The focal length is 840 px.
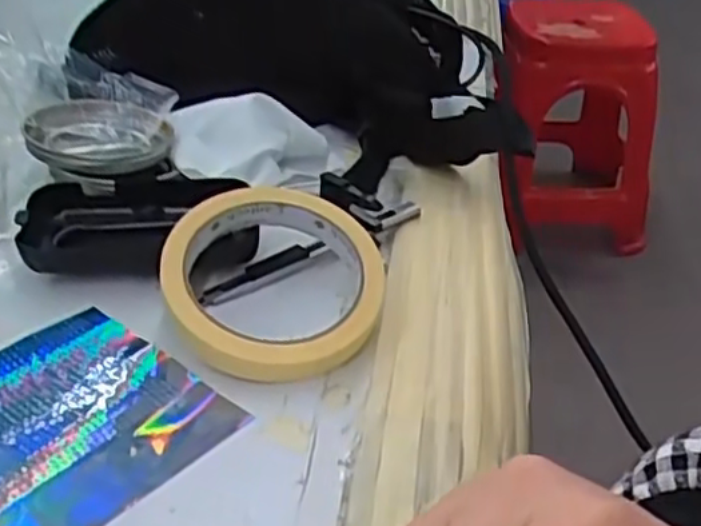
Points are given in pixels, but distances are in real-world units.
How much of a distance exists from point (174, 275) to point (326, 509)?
121 millimetres

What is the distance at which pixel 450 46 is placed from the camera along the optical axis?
0.569 meters

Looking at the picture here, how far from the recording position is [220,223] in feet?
1.290

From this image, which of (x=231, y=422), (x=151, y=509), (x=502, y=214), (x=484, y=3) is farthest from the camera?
(x=484, y=3)

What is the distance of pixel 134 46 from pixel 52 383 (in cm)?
33.1

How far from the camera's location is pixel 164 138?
0.497 m

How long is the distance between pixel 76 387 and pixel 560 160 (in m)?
2.231

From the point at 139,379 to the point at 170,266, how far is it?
49mm

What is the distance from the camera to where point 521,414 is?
13.88 inches

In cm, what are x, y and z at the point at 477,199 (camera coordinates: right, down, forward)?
(7.3, -3.7, 48.0)

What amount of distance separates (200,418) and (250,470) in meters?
0.033

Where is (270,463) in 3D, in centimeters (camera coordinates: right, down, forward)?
(-3.0, 7.6, 32.0)

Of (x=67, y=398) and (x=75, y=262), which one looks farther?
(x=75, y=262)

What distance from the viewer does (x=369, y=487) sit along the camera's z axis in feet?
1.010

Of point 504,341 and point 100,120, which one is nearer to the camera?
point 504,341

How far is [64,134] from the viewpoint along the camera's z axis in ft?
1.561

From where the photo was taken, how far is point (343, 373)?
0.357 meters

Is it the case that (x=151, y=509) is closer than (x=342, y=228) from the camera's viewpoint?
Yes

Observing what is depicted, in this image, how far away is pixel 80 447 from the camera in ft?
1.052

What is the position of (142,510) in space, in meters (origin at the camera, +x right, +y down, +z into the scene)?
(-0.073, 0.087, 0.298)

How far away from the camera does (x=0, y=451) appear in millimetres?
319

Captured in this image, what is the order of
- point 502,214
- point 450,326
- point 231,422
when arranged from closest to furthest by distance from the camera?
point 231,422, point 450,326, point 502,214

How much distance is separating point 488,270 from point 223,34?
27.0 cm
